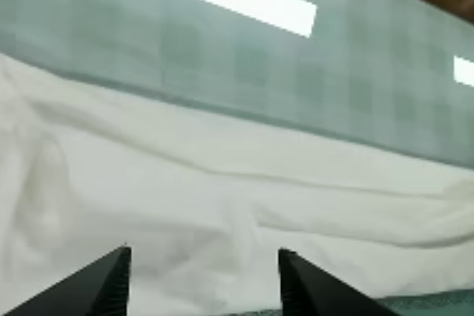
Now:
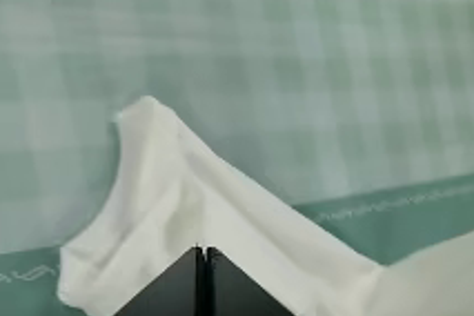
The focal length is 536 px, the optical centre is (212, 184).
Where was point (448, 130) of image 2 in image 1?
out of view
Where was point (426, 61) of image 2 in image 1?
out of view
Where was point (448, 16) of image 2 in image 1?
out of view
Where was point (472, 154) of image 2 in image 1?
out of view
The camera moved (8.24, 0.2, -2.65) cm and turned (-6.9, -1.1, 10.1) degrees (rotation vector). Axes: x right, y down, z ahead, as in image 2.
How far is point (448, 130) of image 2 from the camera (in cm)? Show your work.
Match in image 1: out of view, so can't triangulate
Depth by eye: about 72.1 cm
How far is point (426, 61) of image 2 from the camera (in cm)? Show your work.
Match in image 1: out of view, so can't triangulate
Depth by eye: about 71.2 cm
